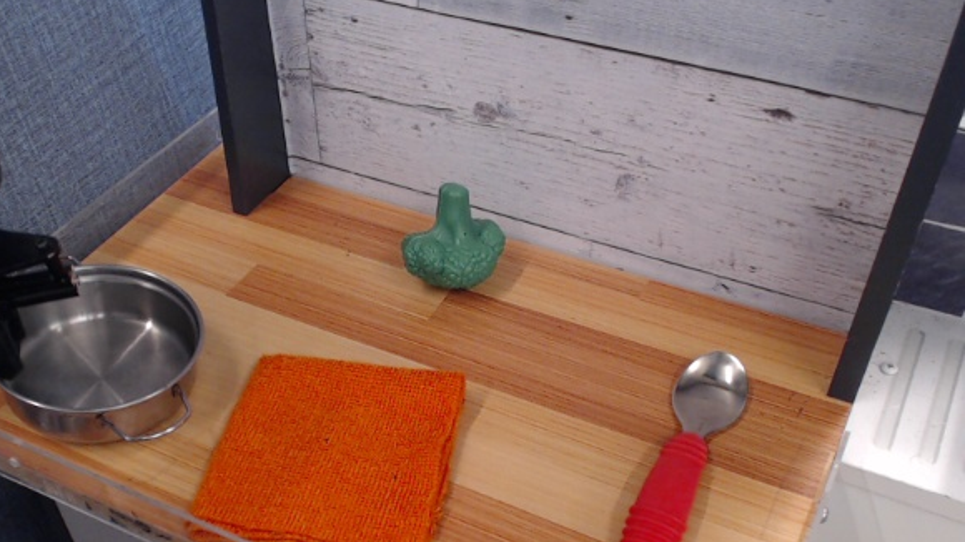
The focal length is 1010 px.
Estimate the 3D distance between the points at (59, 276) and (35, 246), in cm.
1.7
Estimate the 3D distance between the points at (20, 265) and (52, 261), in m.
0.013
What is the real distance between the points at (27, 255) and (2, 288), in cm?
2.6
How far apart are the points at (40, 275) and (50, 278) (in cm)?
0.5
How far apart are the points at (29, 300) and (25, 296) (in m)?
0.002
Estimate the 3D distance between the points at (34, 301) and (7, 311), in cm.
1.2
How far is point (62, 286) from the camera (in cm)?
44.1
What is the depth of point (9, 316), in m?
0.446
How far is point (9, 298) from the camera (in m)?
0.442
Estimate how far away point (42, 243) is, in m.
0.429
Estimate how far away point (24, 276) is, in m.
0.444
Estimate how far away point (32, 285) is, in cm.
44.0
